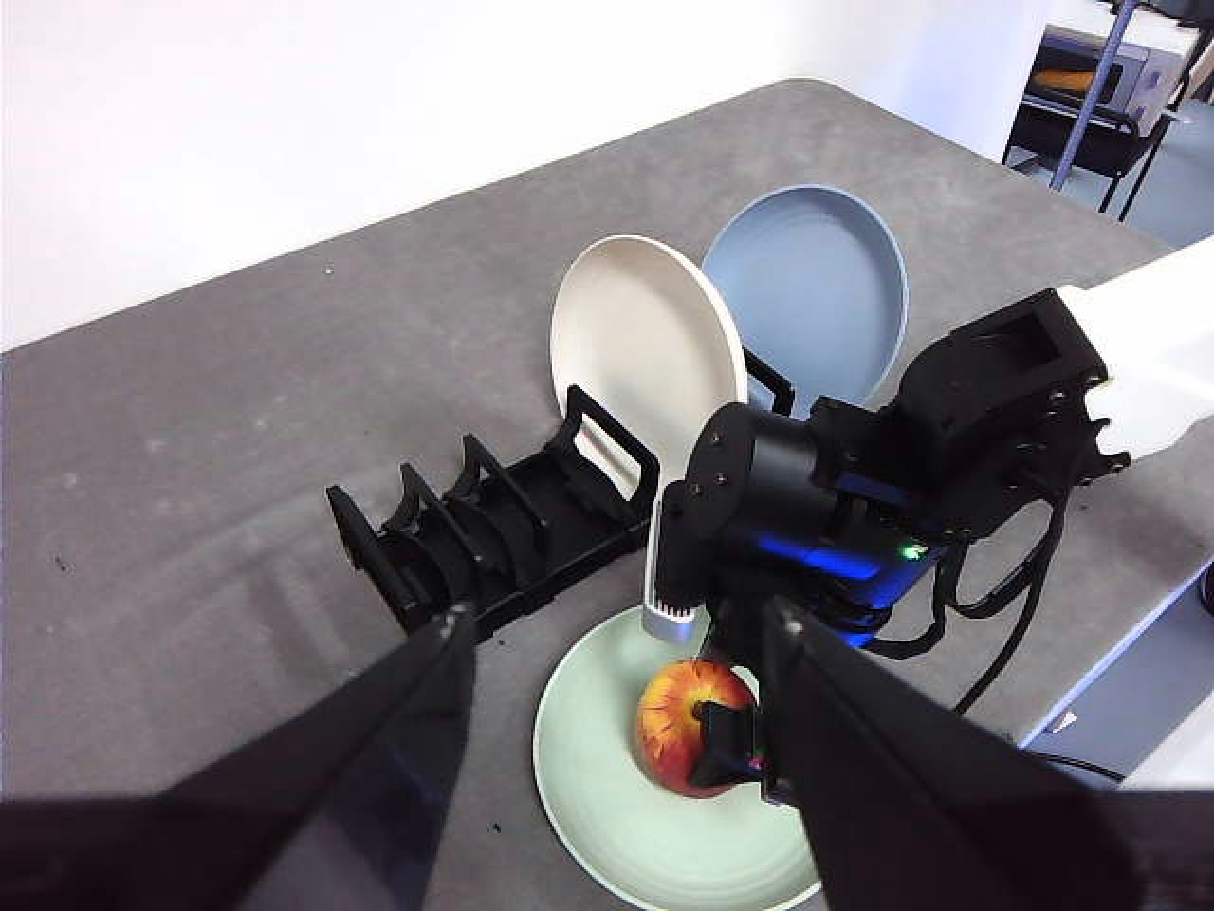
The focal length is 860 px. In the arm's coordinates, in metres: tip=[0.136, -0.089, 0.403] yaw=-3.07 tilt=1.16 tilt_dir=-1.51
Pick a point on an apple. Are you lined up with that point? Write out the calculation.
Apple: pixel (668, 716)
Spot straight below the gripper: below the image
Error right in the image ≈ 0.032 m
Error up in the image ≈ 0.175 m
Image right, in the arm's axes = (cos(yaw), sin(yaw)) = (cos(-3.07), sin(-3.07)) = (-0.997, -0.072)
Image up, in the arm's axes = (-sin(yaw), cos(yaw)) = (0.072, -0.997)
Move = error right × image right + error up × image up = 0.032 × (-0.997, -0.072) + 0.175 × (0.072, -0.997) = (-0.019, -0.177) m
Target = tip + move = (0.136, -0.089) + (-0.019, -0.177) = (0.117, -0.266) m
Length of the move = √((-0.019)² + (-0.177)²) = 0.178 m
Lined up (within 0.02 m)? 0.178 ≥ 0.02, so no
